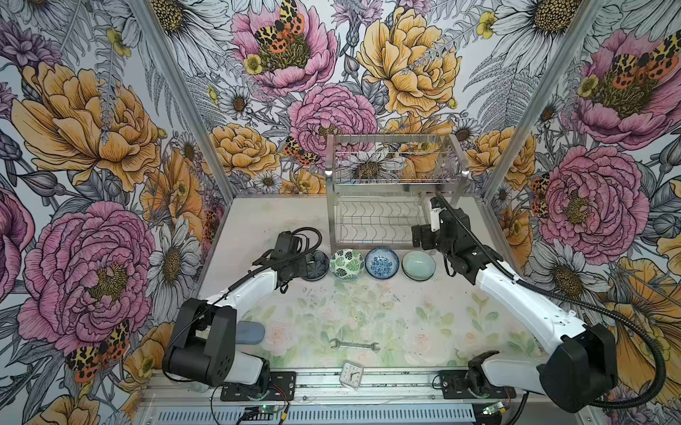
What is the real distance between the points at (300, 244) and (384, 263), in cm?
35.1
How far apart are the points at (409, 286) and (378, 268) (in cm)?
12.4
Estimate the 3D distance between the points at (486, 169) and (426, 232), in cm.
63.9
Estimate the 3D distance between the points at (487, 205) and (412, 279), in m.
0.636
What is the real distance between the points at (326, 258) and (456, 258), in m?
0.464
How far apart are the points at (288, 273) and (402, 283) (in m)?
0.450
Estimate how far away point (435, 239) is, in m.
0.713
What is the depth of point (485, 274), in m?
0.544
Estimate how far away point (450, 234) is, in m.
0.632
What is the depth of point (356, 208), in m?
1.127
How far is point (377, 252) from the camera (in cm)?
97.1
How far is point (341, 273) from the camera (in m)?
0.947
